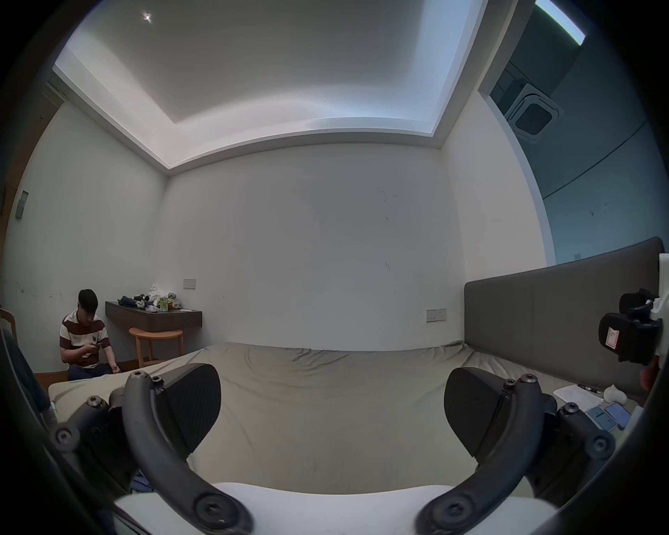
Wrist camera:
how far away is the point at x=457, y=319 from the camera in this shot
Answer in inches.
54.6 in
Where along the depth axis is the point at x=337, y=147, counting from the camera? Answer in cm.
169.8 cm
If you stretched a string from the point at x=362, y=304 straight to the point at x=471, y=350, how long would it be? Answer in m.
0.897 m
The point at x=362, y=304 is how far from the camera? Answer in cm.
146.8 cm
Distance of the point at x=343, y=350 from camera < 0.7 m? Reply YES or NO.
NO
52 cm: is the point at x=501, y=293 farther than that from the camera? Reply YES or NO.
YES
